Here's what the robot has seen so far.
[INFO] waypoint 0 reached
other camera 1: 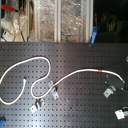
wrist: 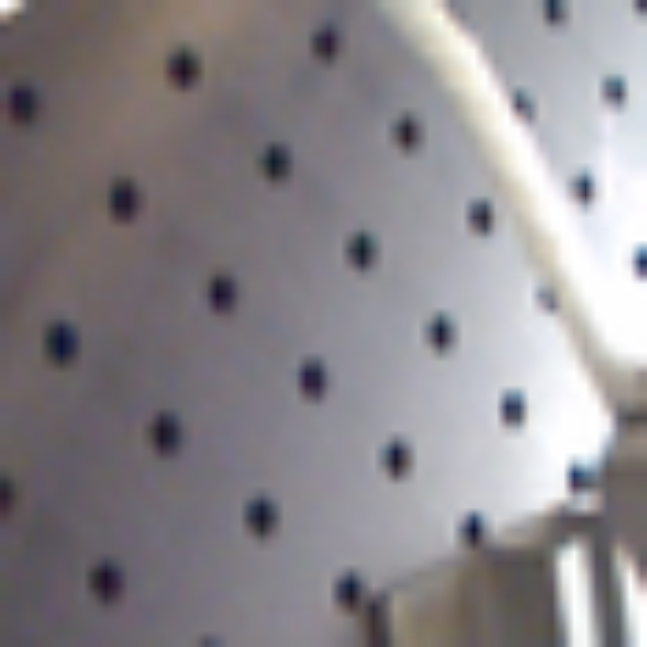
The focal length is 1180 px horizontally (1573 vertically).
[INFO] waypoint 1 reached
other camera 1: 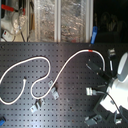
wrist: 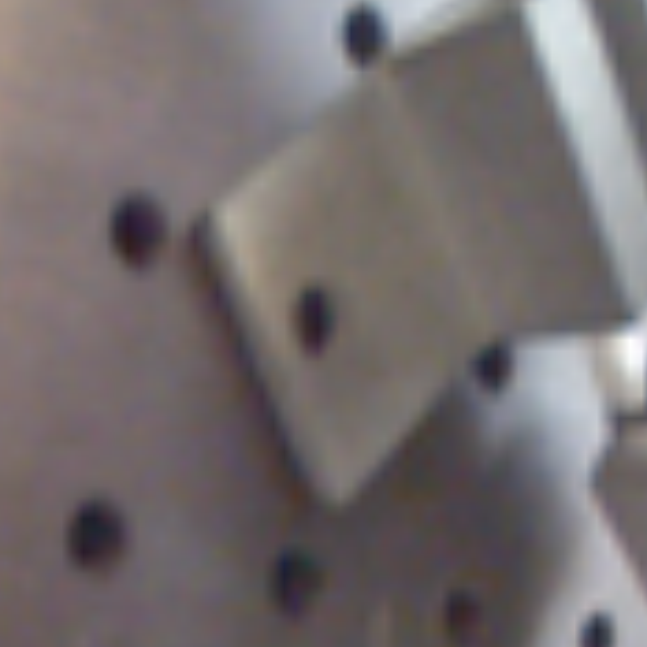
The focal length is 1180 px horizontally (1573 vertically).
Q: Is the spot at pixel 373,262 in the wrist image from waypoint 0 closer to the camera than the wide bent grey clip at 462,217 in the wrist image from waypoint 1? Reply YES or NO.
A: NO.
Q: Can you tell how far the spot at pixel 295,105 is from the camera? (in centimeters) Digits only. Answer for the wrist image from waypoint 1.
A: 13.3
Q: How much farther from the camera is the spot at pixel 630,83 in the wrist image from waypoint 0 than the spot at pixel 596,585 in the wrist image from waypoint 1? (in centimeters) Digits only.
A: 14.1
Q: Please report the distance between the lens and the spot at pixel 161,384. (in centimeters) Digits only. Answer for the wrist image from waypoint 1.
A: 12.4
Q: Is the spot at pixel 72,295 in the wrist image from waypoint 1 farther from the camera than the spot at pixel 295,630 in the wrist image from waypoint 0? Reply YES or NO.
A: NO.
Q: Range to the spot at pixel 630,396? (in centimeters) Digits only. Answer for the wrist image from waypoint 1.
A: 13.6
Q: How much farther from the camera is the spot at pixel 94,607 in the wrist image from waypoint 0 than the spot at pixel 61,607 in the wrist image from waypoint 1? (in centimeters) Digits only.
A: 9.7
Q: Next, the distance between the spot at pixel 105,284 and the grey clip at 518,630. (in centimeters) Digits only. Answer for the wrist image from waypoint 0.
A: 10.5
